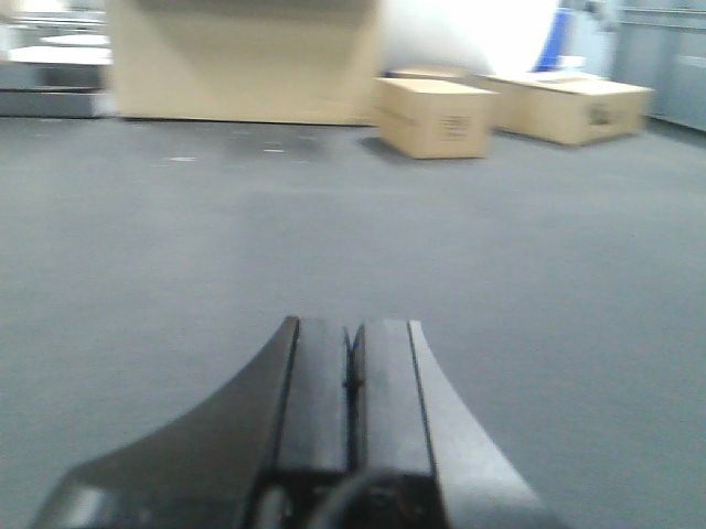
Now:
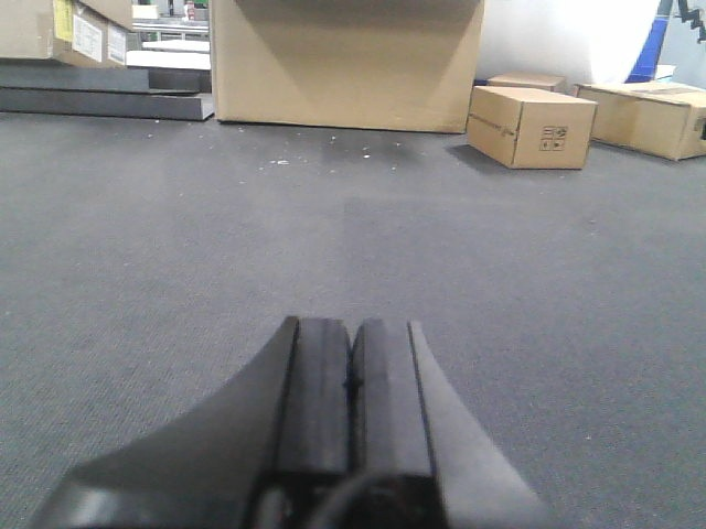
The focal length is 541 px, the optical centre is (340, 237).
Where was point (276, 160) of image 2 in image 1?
[176, 157]
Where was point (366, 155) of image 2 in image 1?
[271, 150]
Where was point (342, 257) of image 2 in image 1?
[241, 255]
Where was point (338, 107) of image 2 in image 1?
[244, 101]
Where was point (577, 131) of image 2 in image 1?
[478, 121]
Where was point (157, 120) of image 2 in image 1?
[47, 119]
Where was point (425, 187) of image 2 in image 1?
[332, 180]
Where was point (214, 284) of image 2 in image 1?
[97, 292]
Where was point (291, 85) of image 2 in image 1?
[193, 79]
